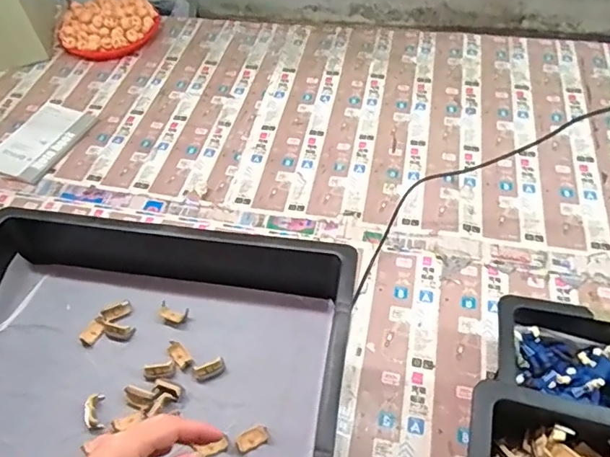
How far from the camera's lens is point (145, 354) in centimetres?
60.2

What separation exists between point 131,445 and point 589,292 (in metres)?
0.689

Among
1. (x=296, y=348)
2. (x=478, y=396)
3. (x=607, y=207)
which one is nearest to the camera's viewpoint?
(x=478, y=396)

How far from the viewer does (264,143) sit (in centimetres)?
101.0

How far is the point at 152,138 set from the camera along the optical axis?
1.043 metres

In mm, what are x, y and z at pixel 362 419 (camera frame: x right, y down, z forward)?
(73, 246, 659)

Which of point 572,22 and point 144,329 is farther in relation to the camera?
point 572,22

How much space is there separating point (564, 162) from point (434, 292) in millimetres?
385

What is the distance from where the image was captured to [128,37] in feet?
3.949

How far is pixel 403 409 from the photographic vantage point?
66.5cm

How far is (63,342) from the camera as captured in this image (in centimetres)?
62.0

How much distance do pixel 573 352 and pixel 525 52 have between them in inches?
29.62

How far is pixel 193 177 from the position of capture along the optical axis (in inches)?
37.94

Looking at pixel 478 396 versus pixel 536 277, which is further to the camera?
pixel 536 277

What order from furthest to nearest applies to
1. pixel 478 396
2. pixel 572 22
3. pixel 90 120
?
pixel 572 22 > pixel 90 120 > pixel 478 396

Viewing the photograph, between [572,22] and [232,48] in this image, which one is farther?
[572,22]

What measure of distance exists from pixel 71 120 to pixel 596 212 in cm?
104.3

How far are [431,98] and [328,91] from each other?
8.52 inches

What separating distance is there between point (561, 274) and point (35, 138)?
1.012m

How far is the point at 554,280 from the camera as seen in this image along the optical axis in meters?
0.783

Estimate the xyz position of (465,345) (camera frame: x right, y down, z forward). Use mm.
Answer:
(224, 164, 718)

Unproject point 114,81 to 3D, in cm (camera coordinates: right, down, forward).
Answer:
(-44.7, -34.6, 118.0)

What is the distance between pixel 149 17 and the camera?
4.131ft
